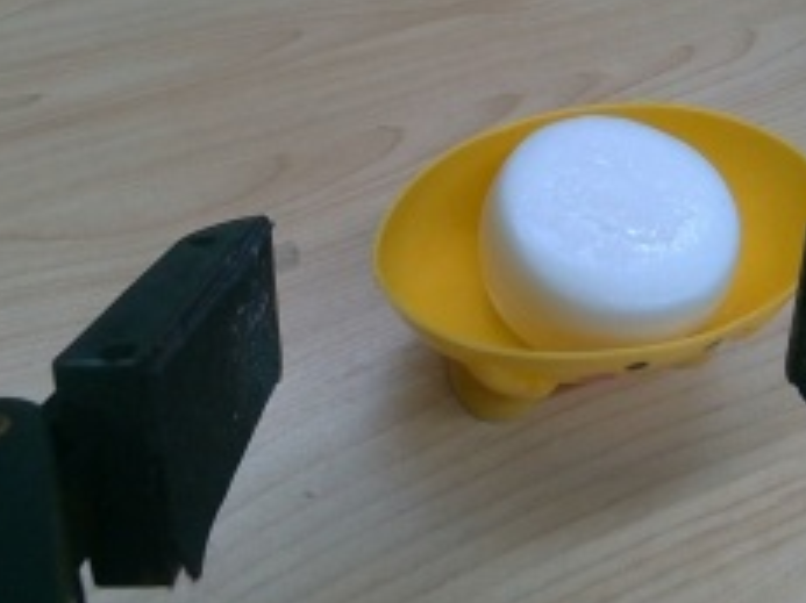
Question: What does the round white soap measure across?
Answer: 63 mm

